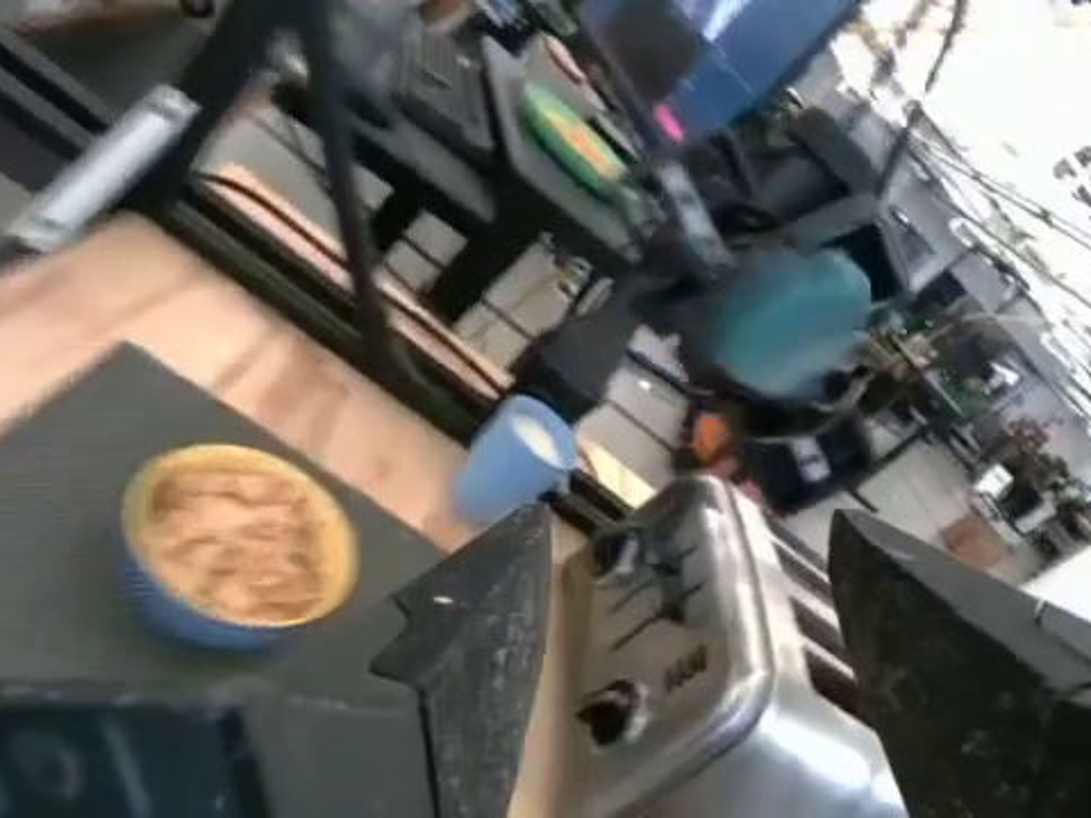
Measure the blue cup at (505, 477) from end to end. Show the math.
True span: about 12.7 cm
Opposite edges: (468, 524), (558, 412)
Apparent span = sqrt((558 - 468)^2 + (524 - 412)^2) = 144 px
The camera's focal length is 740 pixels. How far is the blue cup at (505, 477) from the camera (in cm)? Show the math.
Depth = focal length * true span / apparent span = 740 * 12.7 / 144 = 65.3 cm
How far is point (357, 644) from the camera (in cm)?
6.6
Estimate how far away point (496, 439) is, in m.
0.624
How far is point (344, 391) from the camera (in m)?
0.649
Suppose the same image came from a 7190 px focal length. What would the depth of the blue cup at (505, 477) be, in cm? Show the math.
Depth = focal length * true span / apparent span = 7190 * 12.7 / 144 = 634.1 cm
